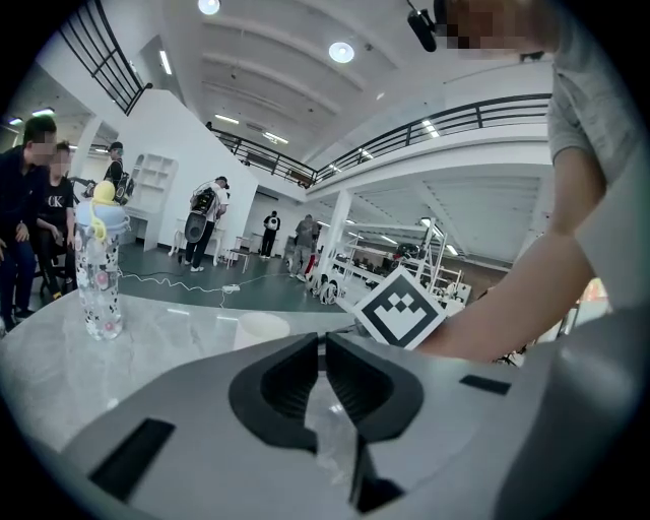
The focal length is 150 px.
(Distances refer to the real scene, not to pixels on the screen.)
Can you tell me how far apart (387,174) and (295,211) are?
13.942 feet

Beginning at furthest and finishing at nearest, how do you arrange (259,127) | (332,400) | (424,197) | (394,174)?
(259,127) > (424,197) > (394,174) > (332,400)

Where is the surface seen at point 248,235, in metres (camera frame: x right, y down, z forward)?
(-2.804, -0.863, 5.311)

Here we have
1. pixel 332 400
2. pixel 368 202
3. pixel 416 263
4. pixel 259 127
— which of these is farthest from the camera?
pixel 259 127

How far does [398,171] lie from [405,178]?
0.527ft

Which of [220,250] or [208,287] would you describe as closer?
[208,287]

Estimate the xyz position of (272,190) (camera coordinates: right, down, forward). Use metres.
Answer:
(-1.697, -2.258, 4.694)

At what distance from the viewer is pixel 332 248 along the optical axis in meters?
3.411

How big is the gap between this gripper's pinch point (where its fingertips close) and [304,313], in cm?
42.5

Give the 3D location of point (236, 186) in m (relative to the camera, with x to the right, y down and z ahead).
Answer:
(-1.993, -1.640, 3.014)

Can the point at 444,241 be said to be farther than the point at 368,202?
No

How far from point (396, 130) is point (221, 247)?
4545 mm

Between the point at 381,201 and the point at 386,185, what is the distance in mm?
1489

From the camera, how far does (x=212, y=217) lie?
7.214 feet

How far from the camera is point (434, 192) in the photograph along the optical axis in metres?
2.458

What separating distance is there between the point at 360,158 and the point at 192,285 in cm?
421.4

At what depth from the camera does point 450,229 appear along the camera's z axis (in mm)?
3297

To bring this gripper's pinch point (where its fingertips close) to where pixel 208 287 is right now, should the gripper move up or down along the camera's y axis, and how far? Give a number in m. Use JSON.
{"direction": "down", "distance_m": 0.360}

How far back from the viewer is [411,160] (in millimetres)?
1889

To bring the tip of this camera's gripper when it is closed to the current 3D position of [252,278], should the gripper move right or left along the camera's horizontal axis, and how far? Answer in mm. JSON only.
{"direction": "left", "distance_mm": 1397}

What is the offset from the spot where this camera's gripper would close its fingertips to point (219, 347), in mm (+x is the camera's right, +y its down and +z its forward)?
(-210, 121, 129)

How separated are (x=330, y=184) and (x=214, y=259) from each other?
3.314 meters

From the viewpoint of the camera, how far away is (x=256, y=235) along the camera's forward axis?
539.3 centimetres

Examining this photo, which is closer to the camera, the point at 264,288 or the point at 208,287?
the point at 208,287

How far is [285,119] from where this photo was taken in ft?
17.226

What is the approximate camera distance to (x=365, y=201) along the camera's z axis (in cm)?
417.7

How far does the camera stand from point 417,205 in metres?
3.308
